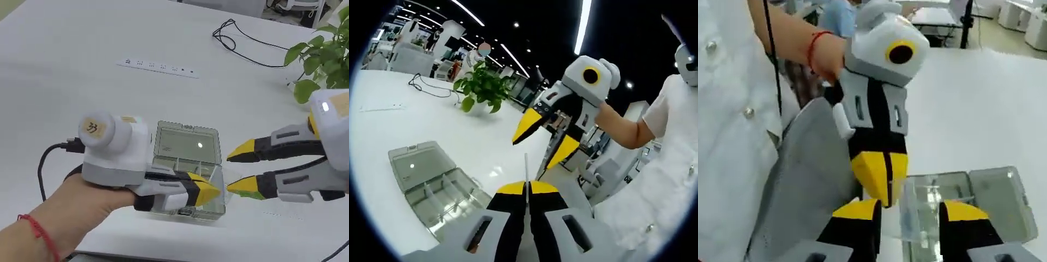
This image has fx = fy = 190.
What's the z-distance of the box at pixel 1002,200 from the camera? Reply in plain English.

Around 259mm.

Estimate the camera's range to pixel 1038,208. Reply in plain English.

Its depth is about 240mm.

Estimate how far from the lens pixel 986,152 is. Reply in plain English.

359mm.

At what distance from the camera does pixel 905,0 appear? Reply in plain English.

1691mm, roughly.

